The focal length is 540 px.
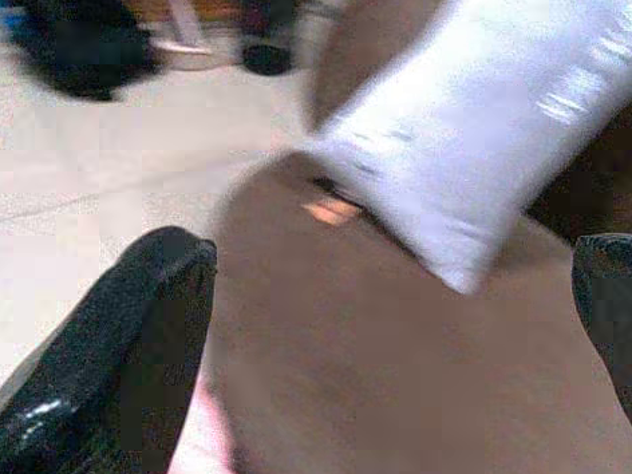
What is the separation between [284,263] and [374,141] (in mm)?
176

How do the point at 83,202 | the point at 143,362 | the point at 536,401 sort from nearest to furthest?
the point at 143,362 → the point at 536,401 → the point at 83,202

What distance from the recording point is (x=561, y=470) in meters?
0.49

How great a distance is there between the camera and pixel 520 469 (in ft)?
1.59

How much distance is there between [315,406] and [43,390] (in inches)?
18.94

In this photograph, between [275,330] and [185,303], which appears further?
[275,330]

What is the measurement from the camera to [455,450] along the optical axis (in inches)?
19.31

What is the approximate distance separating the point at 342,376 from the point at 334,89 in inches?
15.54

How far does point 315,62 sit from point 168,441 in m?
0.74

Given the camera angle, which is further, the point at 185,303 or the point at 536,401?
the point at 536,401

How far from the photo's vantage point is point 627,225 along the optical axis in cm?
65.3

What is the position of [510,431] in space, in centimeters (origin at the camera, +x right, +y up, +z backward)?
(18.3, -18.3, -50.3)

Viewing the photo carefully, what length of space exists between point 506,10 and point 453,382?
405 mm

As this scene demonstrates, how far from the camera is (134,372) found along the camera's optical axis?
6.8cm

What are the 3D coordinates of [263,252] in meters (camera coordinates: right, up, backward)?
(-0.061, -0.018, -0.643)

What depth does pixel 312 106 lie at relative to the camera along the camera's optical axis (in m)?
0.78

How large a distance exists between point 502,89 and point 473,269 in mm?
205

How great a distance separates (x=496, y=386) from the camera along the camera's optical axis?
531 mm

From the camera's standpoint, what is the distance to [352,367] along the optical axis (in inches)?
21.20

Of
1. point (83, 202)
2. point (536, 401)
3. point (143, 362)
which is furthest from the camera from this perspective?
point (83, 202)

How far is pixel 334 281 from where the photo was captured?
23.87 inches

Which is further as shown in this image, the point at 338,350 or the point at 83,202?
the point at 83,202

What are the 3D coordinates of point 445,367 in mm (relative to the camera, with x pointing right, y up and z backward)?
(130, -131, -541)
